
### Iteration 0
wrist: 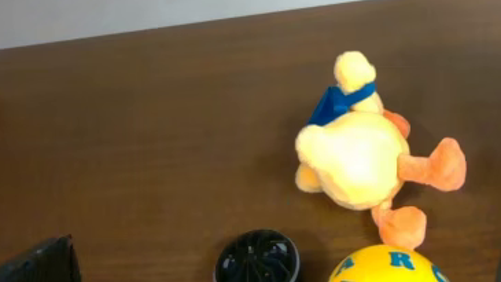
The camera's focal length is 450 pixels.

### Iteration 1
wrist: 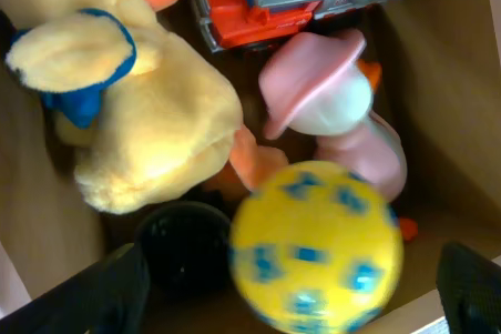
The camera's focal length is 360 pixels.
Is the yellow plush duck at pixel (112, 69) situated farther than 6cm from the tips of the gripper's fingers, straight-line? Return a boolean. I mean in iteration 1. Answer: true
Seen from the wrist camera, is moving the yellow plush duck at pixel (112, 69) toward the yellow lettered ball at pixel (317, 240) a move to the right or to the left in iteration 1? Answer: right
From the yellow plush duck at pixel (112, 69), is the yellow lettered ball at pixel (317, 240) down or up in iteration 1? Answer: down
